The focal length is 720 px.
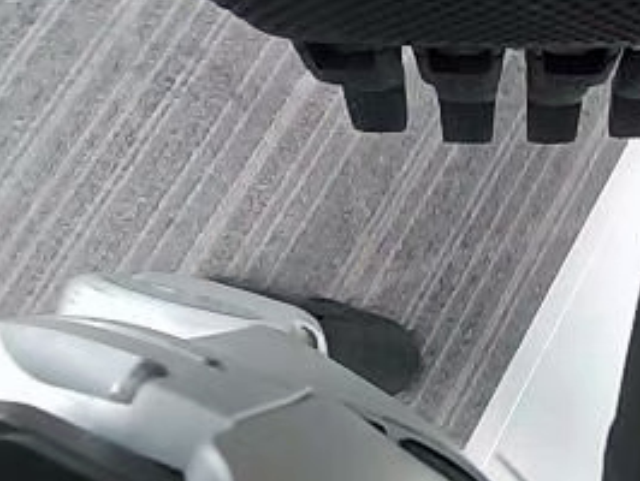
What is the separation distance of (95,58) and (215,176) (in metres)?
0.135

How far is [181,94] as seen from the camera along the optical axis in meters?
0.648

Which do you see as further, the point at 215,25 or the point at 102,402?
the point at 215,25

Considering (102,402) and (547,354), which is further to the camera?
(547,354)

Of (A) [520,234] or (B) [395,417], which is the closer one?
(B) [395,417]

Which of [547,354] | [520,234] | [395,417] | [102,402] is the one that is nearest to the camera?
[102,402]

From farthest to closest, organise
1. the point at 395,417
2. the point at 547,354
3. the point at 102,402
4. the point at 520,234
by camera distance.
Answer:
the point at 520,234 > the point at 547,354 > the point at 395,417 > the point at 102,402

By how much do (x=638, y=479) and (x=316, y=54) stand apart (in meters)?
0.073

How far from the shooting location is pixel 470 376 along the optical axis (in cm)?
62.3

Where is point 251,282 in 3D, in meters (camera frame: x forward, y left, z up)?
(0.642, 0.054, -0.035)

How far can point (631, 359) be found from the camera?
71mm

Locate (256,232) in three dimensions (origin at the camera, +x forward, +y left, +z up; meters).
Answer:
(0.642, 0.050, 0.007)

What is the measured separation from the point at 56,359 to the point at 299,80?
21.76 inches

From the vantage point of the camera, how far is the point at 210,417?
93mm

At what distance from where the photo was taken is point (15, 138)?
2.149ft

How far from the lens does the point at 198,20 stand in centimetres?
65.0

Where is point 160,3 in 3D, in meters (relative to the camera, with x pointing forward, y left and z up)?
(0.652, 0.129, 0.200)

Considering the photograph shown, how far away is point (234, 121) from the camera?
0.645 m

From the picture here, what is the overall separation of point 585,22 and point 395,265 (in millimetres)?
565

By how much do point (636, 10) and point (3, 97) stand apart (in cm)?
65.8

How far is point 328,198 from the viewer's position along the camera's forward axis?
2.094 feet

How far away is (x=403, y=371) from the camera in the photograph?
61.9 cm

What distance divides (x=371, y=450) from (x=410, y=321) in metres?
0.543
